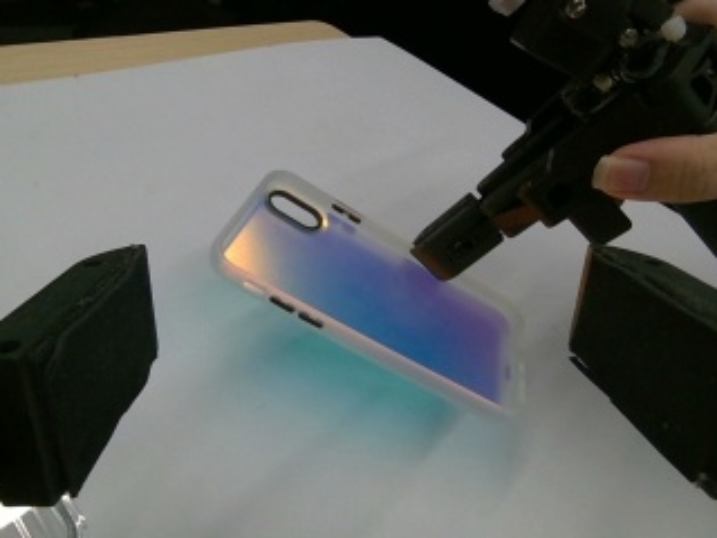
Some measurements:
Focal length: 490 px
What's your best estimate of how long the phone case is? Reply in plain English. -> Physically, the phone case is about 147 millimeters in length.
camera to the phone case distance pls
Reply in plain English. -> The distance from the camera to the phone case is 224 millimeters.
